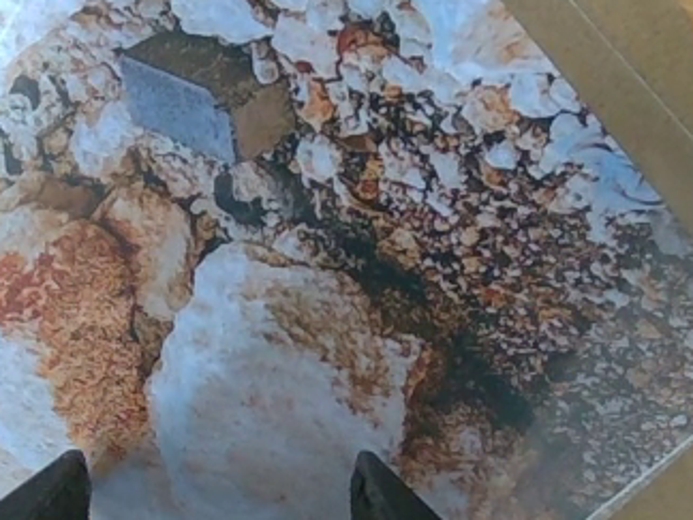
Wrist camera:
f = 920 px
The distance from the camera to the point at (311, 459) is 15.3 cm.
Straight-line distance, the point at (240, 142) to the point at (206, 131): 0.6 cm.
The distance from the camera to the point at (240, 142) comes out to 14.4 cm.
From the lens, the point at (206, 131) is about 14.3 cm away.
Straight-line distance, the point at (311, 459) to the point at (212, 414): 1.8 cm.
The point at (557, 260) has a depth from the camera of 15.2 cm.
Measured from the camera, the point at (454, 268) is 15.0 cm away.
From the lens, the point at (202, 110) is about 14.3 cm away.
